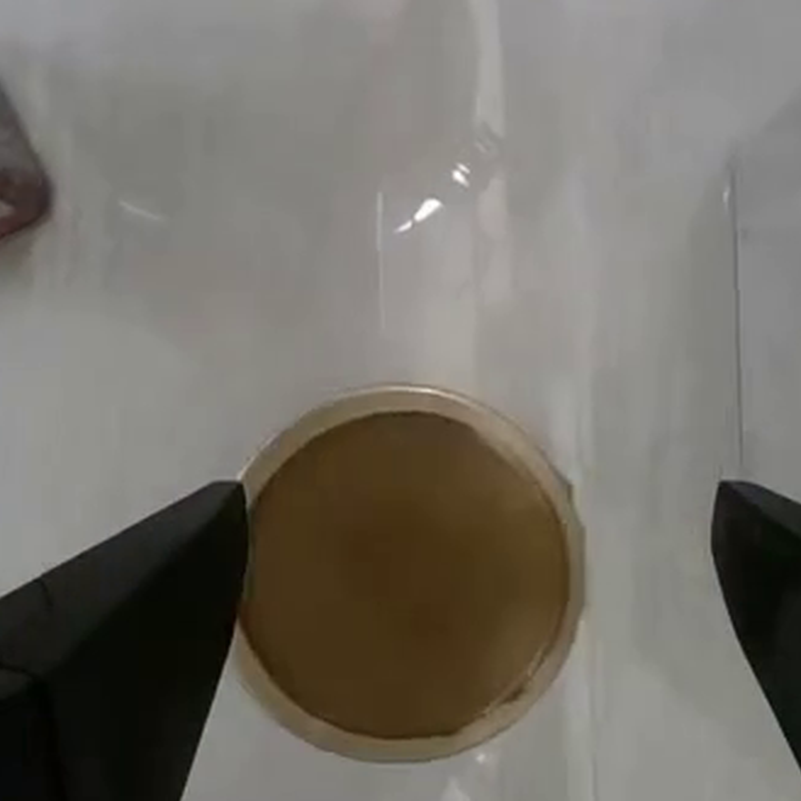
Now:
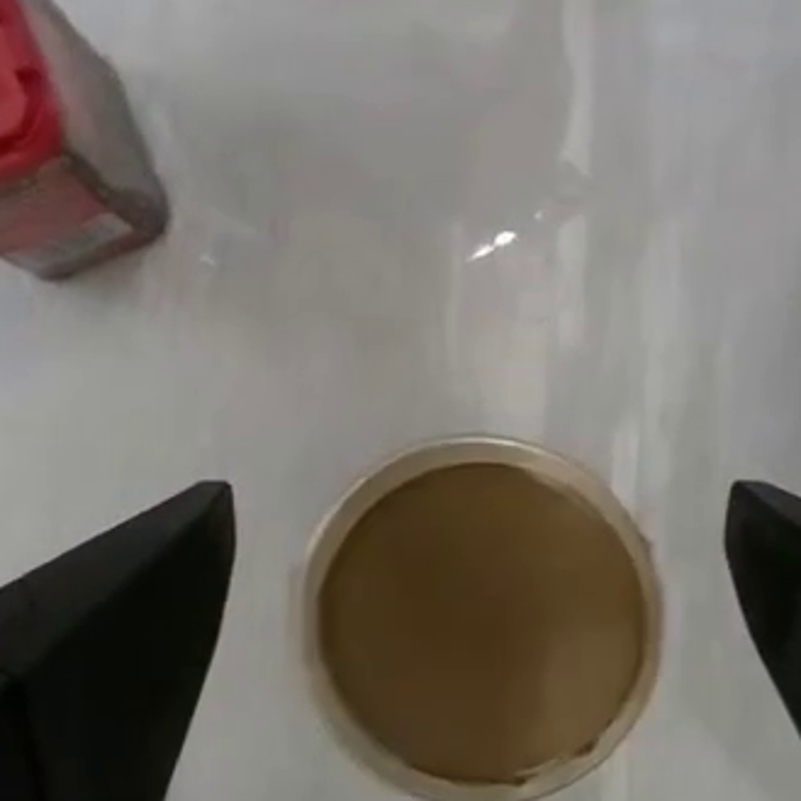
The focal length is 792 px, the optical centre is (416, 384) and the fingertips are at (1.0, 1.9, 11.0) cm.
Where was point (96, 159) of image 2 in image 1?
out of view
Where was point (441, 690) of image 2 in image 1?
[364, 648]
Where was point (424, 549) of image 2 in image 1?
[343, 502]
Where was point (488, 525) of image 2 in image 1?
[408, 475]
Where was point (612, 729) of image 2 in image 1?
[542, 670]
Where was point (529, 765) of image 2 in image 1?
[461, 716]
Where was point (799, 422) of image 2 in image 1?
[710, 358]
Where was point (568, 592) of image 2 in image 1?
[491, 540]
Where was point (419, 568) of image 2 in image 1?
[335, 522]
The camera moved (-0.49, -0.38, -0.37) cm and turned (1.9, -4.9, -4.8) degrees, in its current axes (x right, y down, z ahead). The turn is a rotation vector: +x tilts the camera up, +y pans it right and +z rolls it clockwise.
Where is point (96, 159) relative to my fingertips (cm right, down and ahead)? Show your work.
Same point in image 1: out of view, so can't triangulate
Depth by eye ≈ 19.0 cm
Right of the camera = (x − centre x) × depth / focal length = (96 − 416) × 19.0 / 792 = -7.7 cm
Down from the camera = (y − centre y) × depth / focal length = (159 − 384) × 19.0 / 792 = -5.4 cm
From the fingertips = (right, down, depth) − fingertips = (-7.7, -5.4, 19.0) − (1.0, 1.9, 11.0) = (-8.7, -7.3, 8.0) cm
Is that point where the fingertips would close? no
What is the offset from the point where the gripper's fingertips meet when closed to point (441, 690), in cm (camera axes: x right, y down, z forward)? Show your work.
Same point in image 1: (364, 648)
Lens distortion: small
Without the rotation = (364, 648) rotated by (-1.9, 4.9, 4.8) degrees = (408, 674)
Parallax in x = 408 − 441 = -33 px
Pixels from centre = 408 − 416 = -8 px
Depth = (focal length × move right − pixels from centre × move ahead) / parallax = (792 × (-0.49) − (-8) × (-0.37)) / (-33) = (-388.08 − 2.96) / (-33) = -391.04 / (-33) = 11.8 cm
Right of the camera = (x − centre x) × depth / focal length = (441 − 416) × 11.8 / 792 = 0.4 cm
Down from the camera = (y − centre y) × depth / focal length = (690 − 384) × 11.8 / 792 = 4.6 cm
From the fingertips = (right, down, depth) − fingertips = (0.4, 4.6, 11.8) − (1.0, 1.9, 11.0) = (-0.6, 2.7, 0.8) cm
Is that point where the fingertips would close? no
